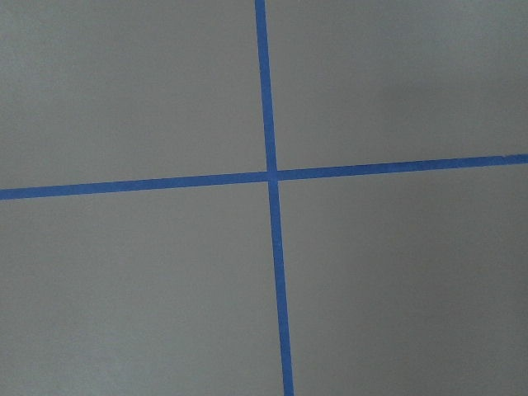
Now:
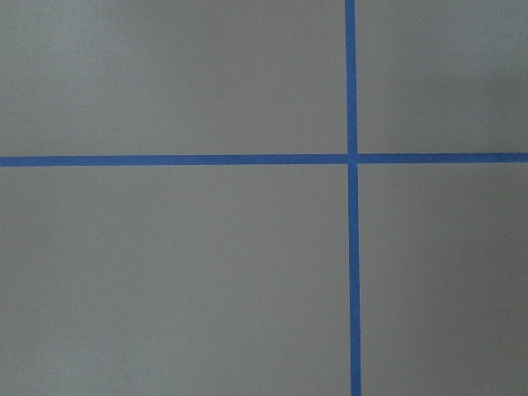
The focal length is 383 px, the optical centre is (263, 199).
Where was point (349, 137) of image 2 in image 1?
[267, 155]
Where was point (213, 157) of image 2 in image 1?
[135, 183]
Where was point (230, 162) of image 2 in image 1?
[153, 186]
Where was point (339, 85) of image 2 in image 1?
[255, 104]
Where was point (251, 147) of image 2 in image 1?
[172, 170]
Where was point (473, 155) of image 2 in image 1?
[388, 165]
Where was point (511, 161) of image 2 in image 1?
[425, 169]
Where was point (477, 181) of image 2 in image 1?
[393, 191]
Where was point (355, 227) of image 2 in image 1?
[278, 242]
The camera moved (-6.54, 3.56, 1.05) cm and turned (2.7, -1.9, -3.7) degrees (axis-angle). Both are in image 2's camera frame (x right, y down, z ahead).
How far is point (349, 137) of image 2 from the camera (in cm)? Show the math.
Match in image 1: (267, 155)
Lens distortion: small
Without the rotation = (267, 155) rotated by (-2.7, 1.9, 3.7) degrees = (282, 174)
Parallax in x = 282 - 349 = -67 px
Pixels from centre = 282 - 263 = 19 px
Depth = (focal length · move right - pixels from centre · move ahead) / parallax = (383 · (-6.54) - 19 · 1.05) / (-67) = (-2504.82 - 19.95) / (-67) = -2524.77 / (-67) = 37.7 cm
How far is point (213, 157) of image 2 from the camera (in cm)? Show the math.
Match in image 1: (135, 183)
Lens distortion: small
Without the rotation = (135, 183) rotated by (-2.7, 1.9, 3.7) degrees = (150, 193)
Parallax in x = 150 - 213 = -63 px
Pixels from centre = 150 - 263 = -113 px
Depth = (focal length · move right - pixels from centre · move ahead) / parallax = (383 · (-6.54) - (-113) · 1.05) / (-63) = (-2504.82 - (-118.65)) / (-63) = -2386.17 / (-63) = 37.9 cm
